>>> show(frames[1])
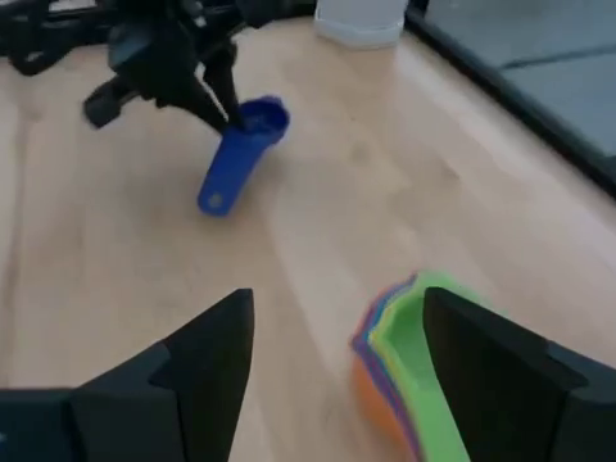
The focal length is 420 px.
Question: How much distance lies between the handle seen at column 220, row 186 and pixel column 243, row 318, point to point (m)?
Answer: About 0.25 metres.

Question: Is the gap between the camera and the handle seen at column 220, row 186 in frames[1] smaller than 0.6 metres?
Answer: Yes.

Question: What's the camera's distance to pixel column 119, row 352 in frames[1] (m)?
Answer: 0.26 metres.

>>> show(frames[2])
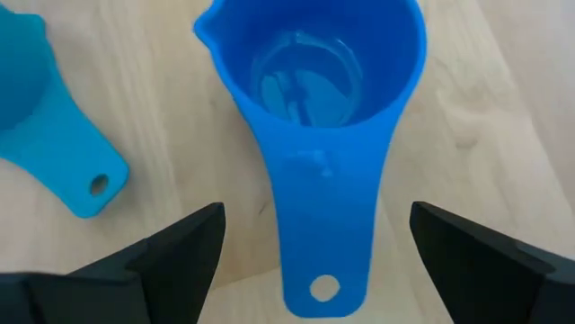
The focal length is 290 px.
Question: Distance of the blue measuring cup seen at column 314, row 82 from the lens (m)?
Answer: The blue measuring cup seen at column 314, row 82 sits about 0.15 metres away.

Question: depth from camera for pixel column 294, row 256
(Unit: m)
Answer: It's 0.10 metres away.

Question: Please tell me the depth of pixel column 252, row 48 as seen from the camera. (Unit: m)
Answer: It's about 0.14 metres away.

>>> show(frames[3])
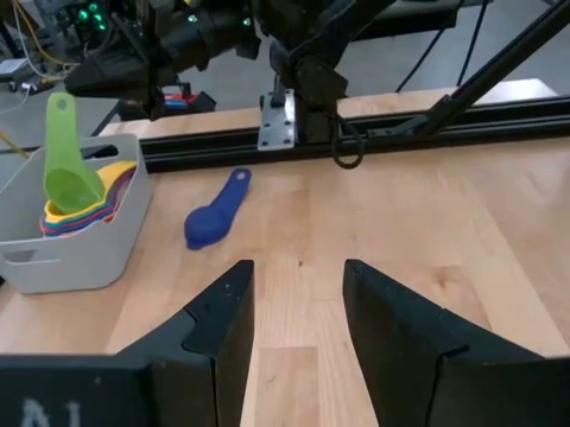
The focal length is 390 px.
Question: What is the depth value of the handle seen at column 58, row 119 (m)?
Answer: Approximately 0.34 metres.

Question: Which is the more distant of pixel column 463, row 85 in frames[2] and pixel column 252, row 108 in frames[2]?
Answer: Pixel column 463, row 85 in frames[2].

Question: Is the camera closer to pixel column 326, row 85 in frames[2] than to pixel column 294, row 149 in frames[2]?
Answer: No.

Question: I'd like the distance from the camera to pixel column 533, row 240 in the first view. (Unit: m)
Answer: Maybe 0.34 metres.

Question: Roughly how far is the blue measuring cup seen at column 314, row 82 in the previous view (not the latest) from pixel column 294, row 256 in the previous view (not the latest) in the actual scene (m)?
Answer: It comes to 0.09 metres.

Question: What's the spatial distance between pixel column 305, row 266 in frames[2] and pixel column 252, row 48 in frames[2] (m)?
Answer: 0.10 metres or so.

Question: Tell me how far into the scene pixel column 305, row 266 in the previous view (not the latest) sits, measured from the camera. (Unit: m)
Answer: Looks like 0.10 metres.

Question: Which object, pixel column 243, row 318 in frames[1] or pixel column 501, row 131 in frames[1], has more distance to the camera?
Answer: That would be pixel column 501, row 131 in frames[1].

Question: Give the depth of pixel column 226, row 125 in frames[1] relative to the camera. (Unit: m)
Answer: Approximately 0.35 metres.

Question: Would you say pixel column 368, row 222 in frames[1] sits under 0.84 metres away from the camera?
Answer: Yes.

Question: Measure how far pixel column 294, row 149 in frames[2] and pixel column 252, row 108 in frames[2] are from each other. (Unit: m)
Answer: It's about 0.02 metres.

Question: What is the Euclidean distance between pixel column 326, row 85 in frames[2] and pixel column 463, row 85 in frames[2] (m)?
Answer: 0.08 metres

